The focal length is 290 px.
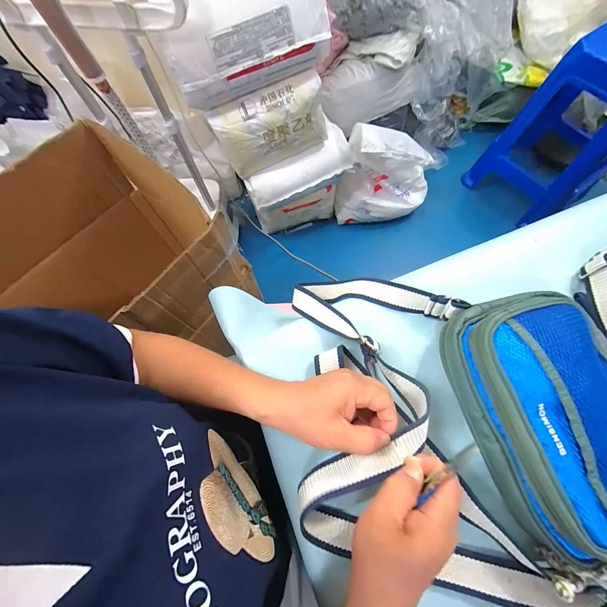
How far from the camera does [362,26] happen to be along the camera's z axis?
2.975ft

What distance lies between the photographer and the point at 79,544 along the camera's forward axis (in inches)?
5.89

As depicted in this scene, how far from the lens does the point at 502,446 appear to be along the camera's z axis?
25.6 cm

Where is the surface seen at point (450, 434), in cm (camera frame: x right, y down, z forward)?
(15.3, 13.6, 29.6)

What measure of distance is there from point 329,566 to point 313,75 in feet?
3.23

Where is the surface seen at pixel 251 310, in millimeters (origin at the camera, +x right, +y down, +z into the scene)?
(-74, 10, 409)

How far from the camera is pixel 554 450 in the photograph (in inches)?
8.97

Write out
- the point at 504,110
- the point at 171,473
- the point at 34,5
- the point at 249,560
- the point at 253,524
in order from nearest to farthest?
the point at 171,473 → the point at 249,560 → the point at 253,524 → the point at 34,5 → the point at 504,110

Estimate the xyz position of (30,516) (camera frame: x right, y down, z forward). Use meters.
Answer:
(-0.137, 0.107, 0.143)

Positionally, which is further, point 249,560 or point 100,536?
point 249,560

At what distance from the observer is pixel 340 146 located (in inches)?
38.91

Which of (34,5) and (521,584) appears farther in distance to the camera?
(34,5)

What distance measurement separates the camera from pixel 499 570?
0.25 metres

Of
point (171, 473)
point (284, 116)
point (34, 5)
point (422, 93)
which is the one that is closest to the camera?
point (171, 473)

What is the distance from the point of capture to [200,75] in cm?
64.2

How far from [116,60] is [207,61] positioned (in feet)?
1.40

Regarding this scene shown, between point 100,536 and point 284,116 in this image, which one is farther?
point 284,116

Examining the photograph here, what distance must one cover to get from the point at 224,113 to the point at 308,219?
522mm

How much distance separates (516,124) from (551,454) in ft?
4.29

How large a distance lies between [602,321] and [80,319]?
55.3 centimetres

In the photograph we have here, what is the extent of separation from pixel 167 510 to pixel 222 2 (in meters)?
1.03

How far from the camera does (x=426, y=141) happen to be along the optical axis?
1346 mm

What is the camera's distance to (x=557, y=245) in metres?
0.41
